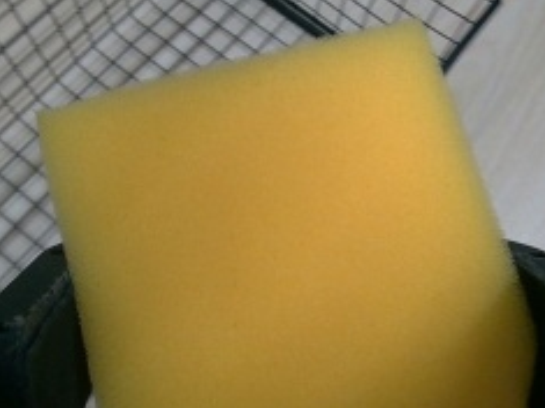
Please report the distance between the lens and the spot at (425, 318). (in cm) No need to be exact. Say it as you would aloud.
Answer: Eight centimetres.
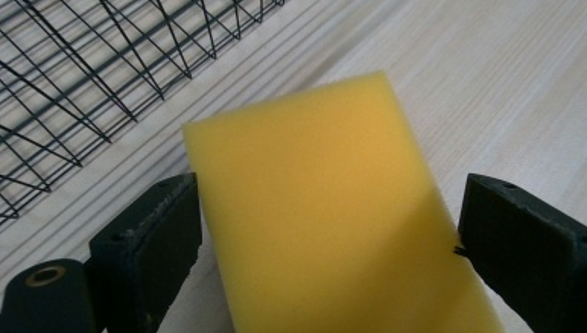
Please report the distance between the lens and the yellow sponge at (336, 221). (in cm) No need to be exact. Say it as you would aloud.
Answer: Nine centimetres.
